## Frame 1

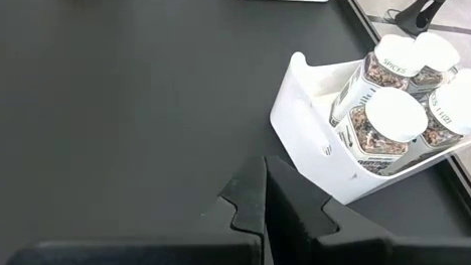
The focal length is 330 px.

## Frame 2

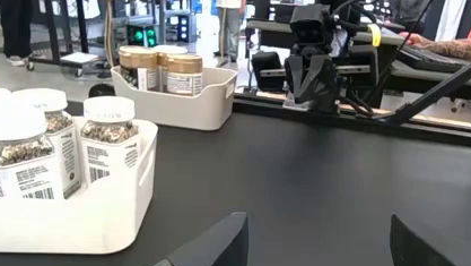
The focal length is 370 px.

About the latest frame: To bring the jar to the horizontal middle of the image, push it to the right.
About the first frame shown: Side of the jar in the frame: right.
